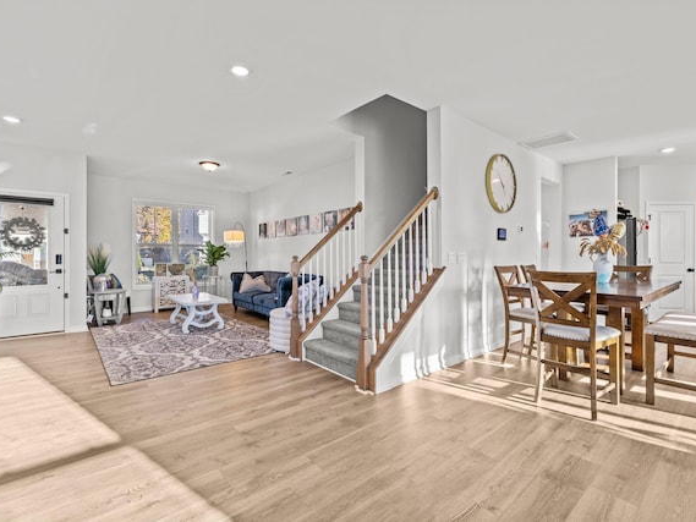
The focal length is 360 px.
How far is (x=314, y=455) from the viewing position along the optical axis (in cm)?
213

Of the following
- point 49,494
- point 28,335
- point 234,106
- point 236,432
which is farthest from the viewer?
point 28,335

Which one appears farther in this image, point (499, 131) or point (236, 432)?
point (499, 131)

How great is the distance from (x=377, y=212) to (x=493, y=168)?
1.53 meters

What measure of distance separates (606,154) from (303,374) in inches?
218

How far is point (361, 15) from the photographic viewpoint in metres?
2.33

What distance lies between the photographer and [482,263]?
169 inches

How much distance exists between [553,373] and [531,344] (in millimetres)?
528

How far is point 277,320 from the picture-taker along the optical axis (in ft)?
14.2

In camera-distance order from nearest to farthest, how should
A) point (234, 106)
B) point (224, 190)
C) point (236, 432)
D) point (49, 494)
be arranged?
point (49, 494) → point (236, 432) → point (234, 106) → point (224, 190)

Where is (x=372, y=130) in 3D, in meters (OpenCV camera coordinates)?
(0.32, -1.74, 4.82)

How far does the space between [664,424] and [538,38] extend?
283cm

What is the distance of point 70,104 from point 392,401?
171 inches

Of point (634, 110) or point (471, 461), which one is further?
point (634, 110)

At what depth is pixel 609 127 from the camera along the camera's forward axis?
439 centimetres

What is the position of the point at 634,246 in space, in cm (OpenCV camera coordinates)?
(463, -24, 601)

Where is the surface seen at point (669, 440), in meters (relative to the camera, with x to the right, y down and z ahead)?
(2.02, 1.13, 2.34)

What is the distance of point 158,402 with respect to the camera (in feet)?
9.34

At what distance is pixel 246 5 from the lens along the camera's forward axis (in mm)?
2235

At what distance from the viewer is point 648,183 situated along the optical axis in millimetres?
6358

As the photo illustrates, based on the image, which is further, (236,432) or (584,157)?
(584,157)

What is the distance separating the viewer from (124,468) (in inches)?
78.0

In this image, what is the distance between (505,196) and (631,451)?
318 cm
